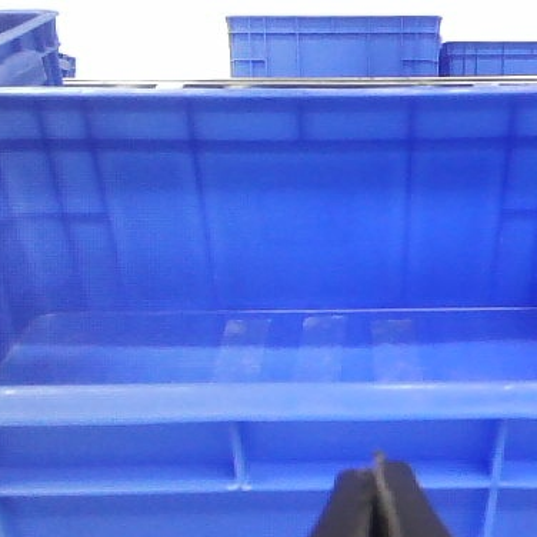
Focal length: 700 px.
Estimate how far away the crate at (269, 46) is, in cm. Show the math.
True span ≈ 34.2 cm
Opposite edges: (230, 46), (439, 46)
Span in pixels = 439 − 230 = 209 px
Depth = focal length × true span ÷ span in pixels = 700 × 34.2 ÷ 209 = 114.5 cm
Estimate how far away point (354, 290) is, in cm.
47.8
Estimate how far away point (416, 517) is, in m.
0.094
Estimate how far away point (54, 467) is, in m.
0.179
